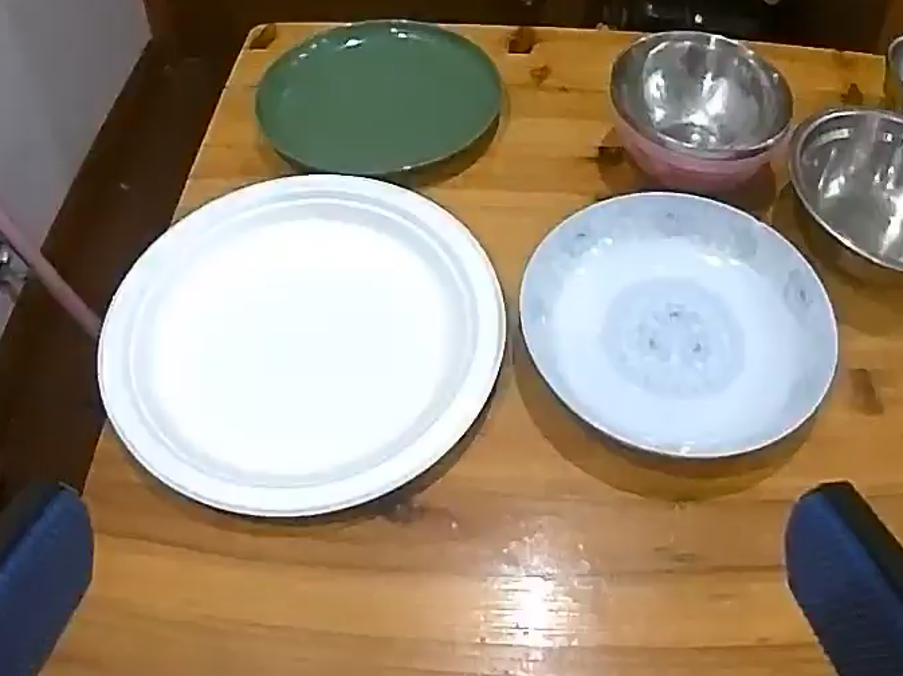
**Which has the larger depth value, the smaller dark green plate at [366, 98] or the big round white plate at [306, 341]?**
the smaller dark green plate

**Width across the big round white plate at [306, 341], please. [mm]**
228mm

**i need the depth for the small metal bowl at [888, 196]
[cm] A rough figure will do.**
51cm

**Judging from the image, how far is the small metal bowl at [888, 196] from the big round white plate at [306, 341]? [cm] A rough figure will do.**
40cm

